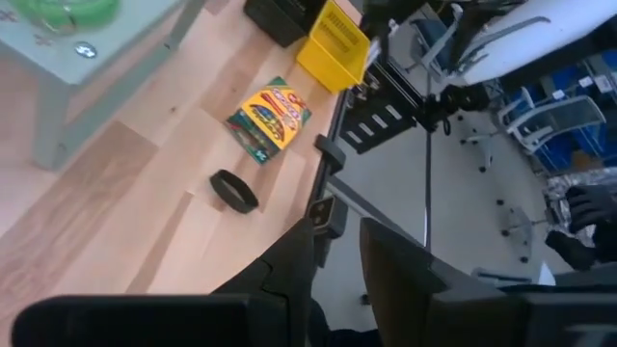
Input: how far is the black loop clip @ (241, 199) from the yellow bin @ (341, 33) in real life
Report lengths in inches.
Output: 16.5 inches
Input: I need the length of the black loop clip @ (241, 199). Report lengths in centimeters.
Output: 5.4 centimeters
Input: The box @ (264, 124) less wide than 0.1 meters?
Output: yes
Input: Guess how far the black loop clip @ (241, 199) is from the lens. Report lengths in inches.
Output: 13.3 inches
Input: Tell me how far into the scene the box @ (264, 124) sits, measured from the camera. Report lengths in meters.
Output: 0.382 meters
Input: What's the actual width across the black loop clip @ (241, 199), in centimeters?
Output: 2.9 centimeters
